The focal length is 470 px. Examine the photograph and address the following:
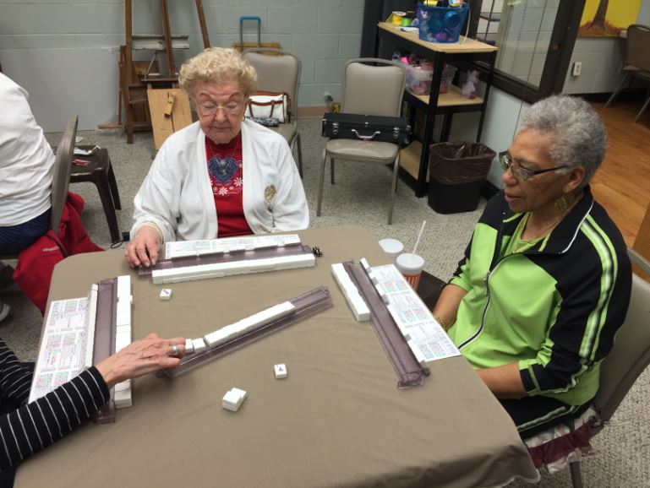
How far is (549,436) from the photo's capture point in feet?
4.17

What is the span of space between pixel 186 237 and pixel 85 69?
3257 millimetres

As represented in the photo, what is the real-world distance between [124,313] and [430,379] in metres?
0.73

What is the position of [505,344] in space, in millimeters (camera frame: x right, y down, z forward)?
(499, 279, 1293)

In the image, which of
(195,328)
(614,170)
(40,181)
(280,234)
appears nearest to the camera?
(195,328)

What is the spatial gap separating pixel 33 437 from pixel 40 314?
5.73 ft

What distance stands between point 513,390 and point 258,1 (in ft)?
13.6

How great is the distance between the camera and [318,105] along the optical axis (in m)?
4.91

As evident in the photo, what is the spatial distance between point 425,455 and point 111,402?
62 centimetres

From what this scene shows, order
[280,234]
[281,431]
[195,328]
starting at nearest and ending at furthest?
[281,431], [195,328], [280,234]

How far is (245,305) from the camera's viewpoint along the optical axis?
119cm

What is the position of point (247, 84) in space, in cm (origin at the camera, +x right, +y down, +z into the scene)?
(-27, -55, 163)

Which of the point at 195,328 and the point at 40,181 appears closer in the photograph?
the point at 195,328

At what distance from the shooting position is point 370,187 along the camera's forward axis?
11.9 feet

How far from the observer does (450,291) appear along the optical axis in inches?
61.0

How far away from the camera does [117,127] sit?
437 cm

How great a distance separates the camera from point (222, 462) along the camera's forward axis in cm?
83

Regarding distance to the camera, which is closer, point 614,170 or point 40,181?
point 40,181

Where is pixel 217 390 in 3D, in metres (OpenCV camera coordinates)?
(-0.22, 0.30, 0.97)

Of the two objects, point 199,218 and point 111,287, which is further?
point 199,218

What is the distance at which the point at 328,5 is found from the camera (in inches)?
174

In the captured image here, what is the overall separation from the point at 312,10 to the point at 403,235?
265 cm

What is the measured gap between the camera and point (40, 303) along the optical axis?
6.69 ft
